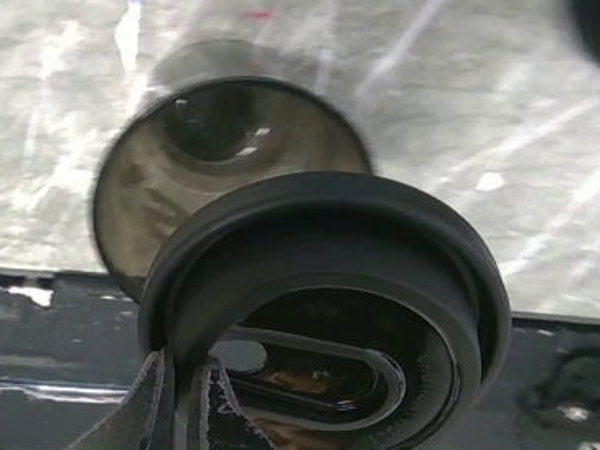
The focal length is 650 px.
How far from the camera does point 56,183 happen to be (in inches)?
11.05

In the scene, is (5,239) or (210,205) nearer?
(210,205)

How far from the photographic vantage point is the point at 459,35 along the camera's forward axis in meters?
0.283

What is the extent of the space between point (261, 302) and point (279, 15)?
16.7 cm

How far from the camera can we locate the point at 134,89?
0.267m

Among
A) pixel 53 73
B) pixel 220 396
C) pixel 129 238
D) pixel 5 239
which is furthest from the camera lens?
pixel 5 239

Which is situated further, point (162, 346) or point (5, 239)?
point (5, 239)

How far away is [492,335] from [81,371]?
0.811ft

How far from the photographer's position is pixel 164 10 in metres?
0.255

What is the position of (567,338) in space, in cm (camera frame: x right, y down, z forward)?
(15.1, 6.6, 38.3)

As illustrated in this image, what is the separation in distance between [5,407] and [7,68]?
188 millimetres

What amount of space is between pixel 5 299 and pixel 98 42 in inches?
5.34

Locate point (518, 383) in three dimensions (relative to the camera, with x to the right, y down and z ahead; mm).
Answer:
(129, 95, 395)

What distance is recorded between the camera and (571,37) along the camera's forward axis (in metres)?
0.293

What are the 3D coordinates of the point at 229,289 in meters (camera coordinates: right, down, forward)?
(-0.014, 0.013, 0.131)

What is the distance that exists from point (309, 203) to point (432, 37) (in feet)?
0.571

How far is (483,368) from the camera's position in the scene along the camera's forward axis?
15.8 centimetres

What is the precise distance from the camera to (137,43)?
259 millimetres

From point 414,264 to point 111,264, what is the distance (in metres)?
0.104

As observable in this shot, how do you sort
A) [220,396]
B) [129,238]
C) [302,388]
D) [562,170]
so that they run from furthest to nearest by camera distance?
1. [562,170]
2. [129,238]
3. [302,388]
4. [220,396]

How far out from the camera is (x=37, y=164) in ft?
0.901

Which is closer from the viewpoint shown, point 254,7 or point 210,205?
point 210,205

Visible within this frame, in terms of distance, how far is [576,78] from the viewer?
303 millimetres
